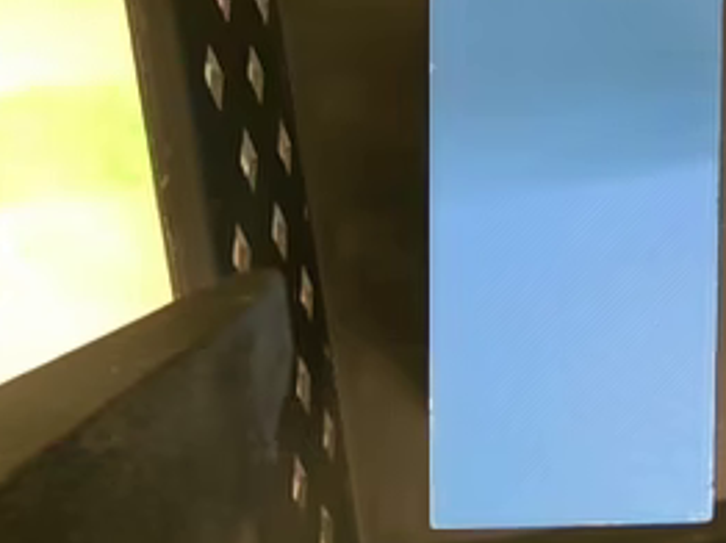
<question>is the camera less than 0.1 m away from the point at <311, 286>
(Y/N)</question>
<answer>N</answer>
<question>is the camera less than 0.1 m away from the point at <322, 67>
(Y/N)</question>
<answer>N</answer>
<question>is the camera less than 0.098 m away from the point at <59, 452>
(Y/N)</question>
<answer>Y</answer>
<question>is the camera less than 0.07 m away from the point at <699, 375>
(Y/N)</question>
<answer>N</answer>
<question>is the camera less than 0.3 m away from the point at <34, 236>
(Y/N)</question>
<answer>Y</answer>
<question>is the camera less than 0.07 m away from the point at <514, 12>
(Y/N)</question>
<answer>N</answer>
